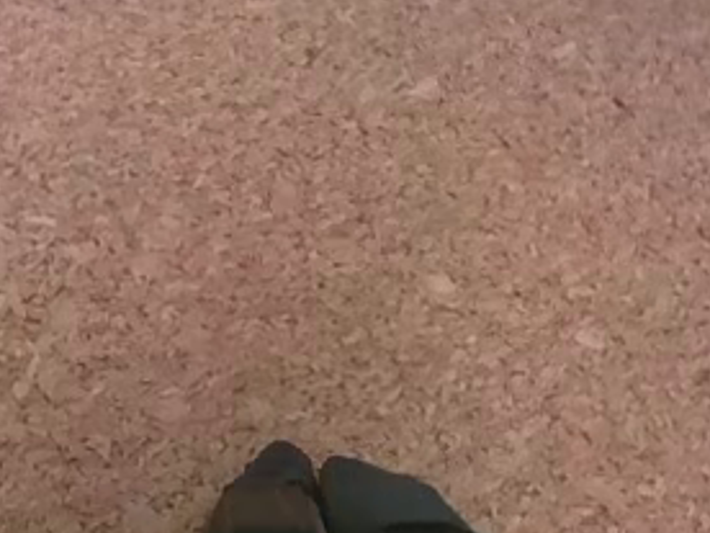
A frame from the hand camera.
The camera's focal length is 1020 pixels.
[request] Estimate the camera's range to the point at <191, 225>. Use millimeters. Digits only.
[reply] 125
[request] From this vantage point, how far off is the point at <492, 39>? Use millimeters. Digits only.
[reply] 159
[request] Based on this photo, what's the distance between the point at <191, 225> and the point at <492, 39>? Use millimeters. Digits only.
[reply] 60
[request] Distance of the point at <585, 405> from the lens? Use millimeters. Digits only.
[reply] 119
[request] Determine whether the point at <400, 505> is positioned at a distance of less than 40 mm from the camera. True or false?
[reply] false
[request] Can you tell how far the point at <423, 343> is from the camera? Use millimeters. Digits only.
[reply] 120
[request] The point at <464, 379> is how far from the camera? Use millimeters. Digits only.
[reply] 118
